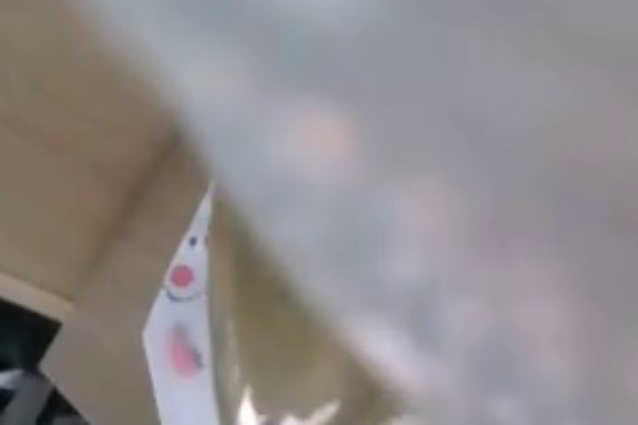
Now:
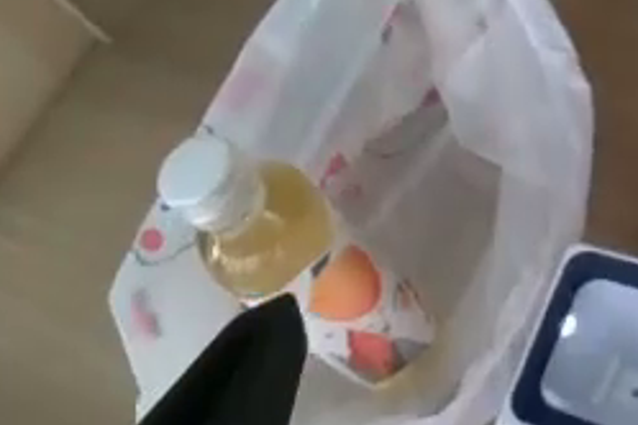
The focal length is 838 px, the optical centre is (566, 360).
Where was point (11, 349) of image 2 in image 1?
[130, 361]
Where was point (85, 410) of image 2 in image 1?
hidden
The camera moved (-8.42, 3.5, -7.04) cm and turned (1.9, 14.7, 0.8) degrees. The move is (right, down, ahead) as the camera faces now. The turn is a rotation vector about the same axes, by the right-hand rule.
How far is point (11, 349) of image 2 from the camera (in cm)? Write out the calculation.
Same point in image 1: (130, 361)
Lens distortion: too large to triangulate
Depth ≈ 61.0 cm
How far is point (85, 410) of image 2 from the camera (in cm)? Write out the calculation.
Same point in image 1: hidden, so can't triangulate
Depth ≈ 56.1 cm
